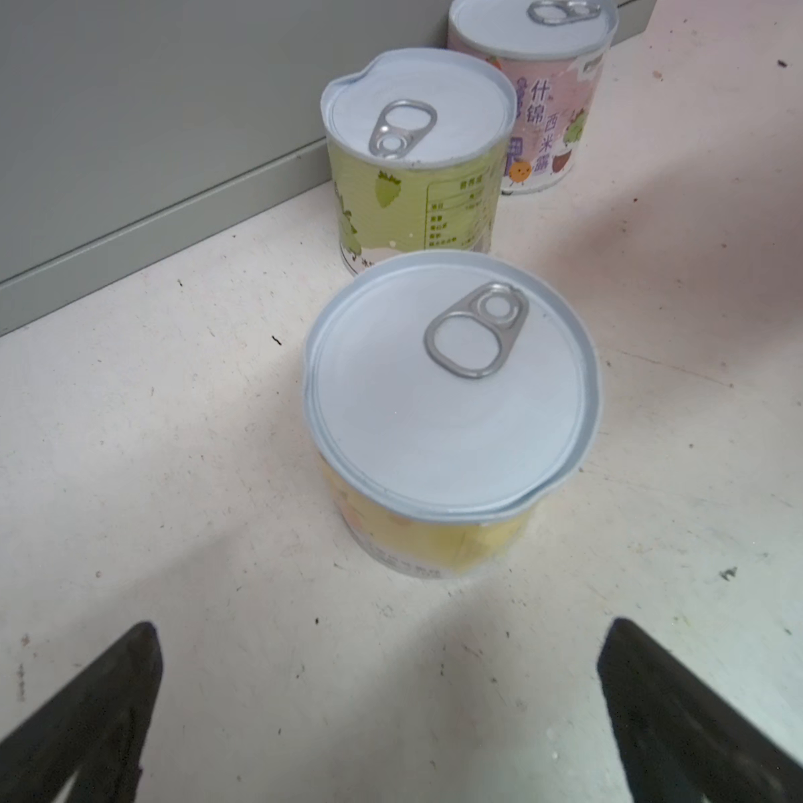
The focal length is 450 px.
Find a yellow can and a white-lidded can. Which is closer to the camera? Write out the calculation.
Yellow can: pixel (449, 352), depth ≈ 11.8 cm
White-lidded can: pixel (417, 118), depth ≈ 16.9 cm
Compare the depths: 11.8 < 16.9
Closer: yellow can
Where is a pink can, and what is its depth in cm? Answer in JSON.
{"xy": [547, 40], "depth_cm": 19.5}
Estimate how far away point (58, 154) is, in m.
0.17
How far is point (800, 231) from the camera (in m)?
0.21
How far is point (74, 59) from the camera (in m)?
0.16
